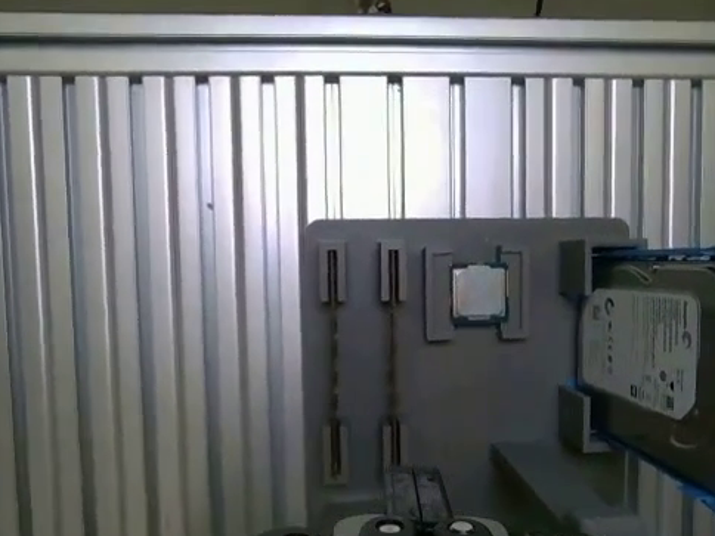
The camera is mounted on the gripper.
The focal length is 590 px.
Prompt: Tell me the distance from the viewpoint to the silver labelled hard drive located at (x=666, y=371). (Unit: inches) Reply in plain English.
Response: The camera is separated from the silver labelled hard drive located at (x=666, y=371) by 10.7 in.

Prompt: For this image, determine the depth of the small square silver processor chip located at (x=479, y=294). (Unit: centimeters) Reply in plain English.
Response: The distance from the camera to the small square silver processor chip located at (x=479, y=294) is 35.4 cm.

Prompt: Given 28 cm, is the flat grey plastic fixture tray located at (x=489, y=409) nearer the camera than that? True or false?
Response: False

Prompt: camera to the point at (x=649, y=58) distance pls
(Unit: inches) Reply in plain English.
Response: Along the camera's viewing axis, the point at (x=649, y=58) is 14.9 in out.

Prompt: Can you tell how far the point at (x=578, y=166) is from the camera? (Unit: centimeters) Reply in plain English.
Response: Relative to the camera, the point at (x=578, y=166) sits at a depth of 37.8 cm.

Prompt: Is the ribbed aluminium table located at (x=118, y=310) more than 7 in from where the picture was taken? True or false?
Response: True

